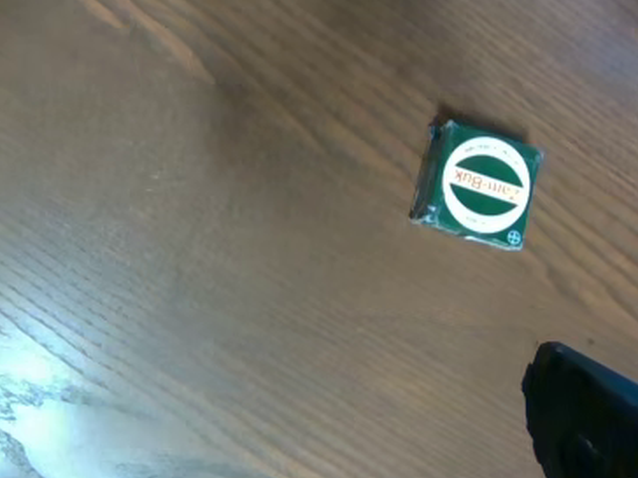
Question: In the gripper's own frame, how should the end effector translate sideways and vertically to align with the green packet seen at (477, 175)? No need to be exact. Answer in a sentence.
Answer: The sideways and vertical offset from the gripper's axis to the green packet seen at (477, 175) is 13 cm to the right and 7 cm down.

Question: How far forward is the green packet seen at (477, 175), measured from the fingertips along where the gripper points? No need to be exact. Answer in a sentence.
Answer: Depth-wise, along the approach, the green packet seen at (477, 175) lies in front of the fingers by 23 cm.

